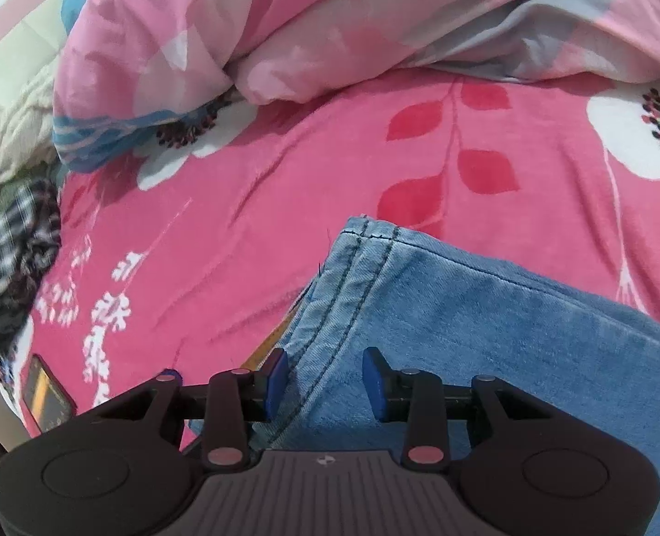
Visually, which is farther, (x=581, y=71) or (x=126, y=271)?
(x=126, y=271)

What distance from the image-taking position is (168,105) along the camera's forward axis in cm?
31.6

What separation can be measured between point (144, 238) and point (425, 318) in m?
0.30

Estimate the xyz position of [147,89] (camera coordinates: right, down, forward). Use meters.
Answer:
(-0.183, -0.181, 0.278)

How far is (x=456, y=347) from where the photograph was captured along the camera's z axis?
0.15 meters

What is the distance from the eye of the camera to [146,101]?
11.61 inches

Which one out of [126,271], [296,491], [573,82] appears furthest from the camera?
[126,271]

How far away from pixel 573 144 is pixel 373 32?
18.4 cm

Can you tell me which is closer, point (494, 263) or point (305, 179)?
point (494, 263)

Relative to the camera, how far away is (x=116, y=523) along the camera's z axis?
34 millimetres

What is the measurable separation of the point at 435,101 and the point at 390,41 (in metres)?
0.07

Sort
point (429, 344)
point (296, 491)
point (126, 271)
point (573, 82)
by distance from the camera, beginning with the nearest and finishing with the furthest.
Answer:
point (296, 491) → point (429, 344) → point (573, 82) → point (126, 271)

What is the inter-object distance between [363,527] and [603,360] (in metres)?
0.15

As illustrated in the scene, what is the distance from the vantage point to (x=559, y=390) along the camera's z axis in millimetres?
127

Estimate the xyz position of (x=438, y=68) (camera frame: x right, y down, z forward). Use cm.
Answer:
(10.4, -19.1, 27.8)

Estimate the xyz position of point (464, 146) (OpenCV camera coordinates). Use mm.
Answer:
(104, -95, 243)

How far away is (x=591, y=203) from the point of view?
181 millimetres

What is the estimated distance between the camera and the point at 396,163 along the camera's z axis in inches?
10.05

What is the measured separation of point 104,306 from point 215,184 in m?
0.17

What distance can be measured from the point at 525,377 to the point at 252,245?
0.689ft

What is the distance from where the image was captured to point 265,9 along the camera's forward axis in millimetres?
215

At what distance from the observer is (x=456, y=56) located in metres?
0.25

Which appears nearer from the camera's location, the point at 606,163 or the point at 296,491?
the point at 296,491
